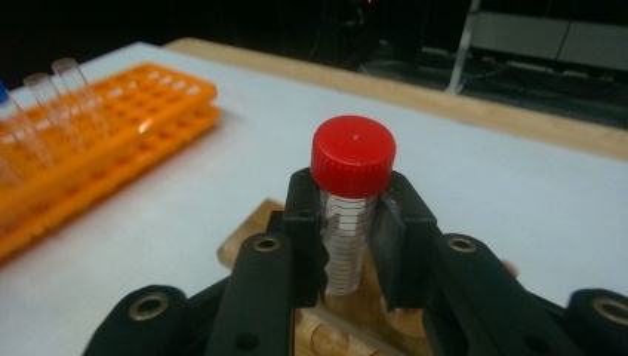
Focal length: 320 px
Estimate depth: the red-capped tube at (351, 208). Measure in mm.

76 mm

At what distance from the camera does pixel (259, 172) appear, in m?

0.293 m

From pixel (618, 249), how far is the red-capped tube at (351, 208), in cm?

24.9 cm

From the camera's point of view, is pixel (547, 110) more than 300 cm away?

no

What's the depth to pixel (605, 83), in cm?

160.6 cm

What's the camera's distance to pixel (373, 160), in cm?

6.9 cm

